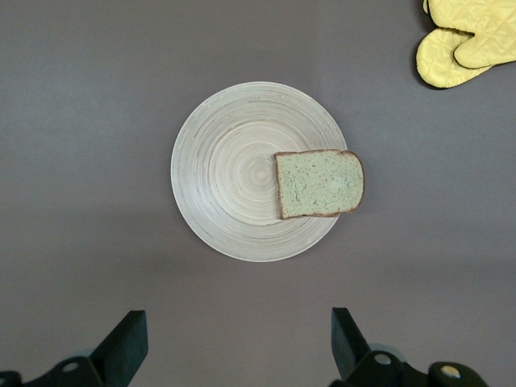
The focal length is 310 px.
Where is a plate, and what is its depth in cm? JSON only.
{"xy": [222, 173], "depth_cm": 55.0}
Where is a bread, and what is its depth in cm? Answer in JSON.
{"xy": [319, 181], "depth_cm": 51.6}
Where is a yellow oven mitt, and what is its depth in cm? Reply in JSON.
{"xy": [489, 19], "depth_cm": 50.1}
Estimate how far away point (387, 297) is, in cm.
57.9
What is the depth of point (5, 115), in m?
0.542
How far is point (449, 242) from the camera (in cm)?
56.6
